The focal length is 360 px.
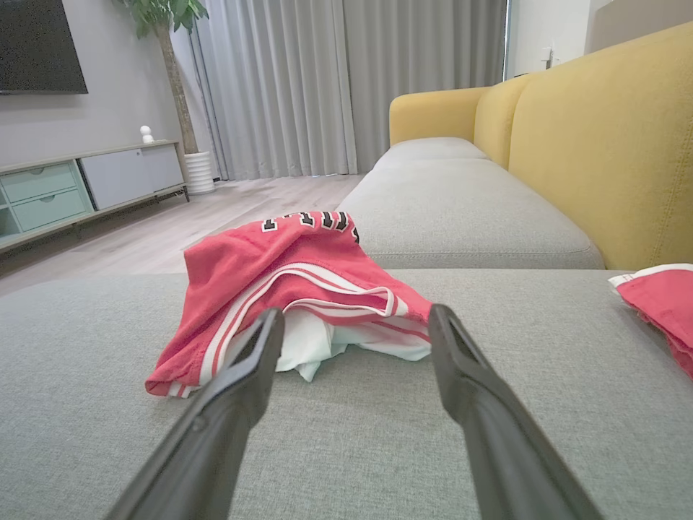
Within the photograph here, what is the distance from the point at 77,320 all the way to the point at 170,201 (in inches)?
122.21

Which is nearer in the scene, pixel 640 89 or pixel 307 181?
pixel 640 89

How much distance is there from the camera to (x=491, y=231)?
0.679m

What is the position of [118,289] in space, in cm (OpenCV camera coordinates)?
(-31.0, 4.0, 48.2)

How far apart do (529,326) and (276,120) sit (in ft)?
12.545

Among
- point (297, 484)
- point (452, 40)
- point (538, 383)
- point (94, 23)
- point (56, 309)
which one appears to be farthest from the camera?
point (452, 40)

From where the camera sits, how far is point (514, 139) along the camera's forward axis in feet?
4.683

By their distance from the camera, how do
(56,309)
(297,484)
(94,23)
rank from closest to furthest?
(297,484)
(56,309)
(94,23)

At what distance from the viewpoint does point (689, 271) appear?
1.028 feet

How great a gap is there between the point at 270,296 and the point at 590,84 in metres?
0.864

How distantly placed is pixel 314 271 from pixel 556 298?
261 millimetres

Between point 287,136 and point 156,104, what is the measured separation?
1.198 metres

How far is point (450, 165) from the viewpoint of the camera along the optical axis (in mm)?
1399

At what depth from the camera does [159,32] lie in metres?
2.997

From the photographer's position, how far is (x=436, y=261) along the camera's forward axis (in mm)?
649

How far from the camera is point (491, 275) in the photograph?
42.7cm

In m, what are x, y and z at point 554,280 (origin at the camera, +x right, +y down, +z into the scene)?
(0.241, 0.024, 0.407)

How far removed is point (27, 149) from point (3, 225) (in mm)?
643

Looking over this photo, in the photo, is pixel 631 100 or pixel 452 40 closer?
pixel 631 100

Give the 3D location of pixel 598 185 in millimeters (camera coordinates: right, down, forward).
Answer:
(486, -143, 682)

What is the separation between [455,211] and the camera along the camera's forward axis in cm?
77.9

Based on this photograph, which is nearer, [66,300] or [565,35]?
[66,300]

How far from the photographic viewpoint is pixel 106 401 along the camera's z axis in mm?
272
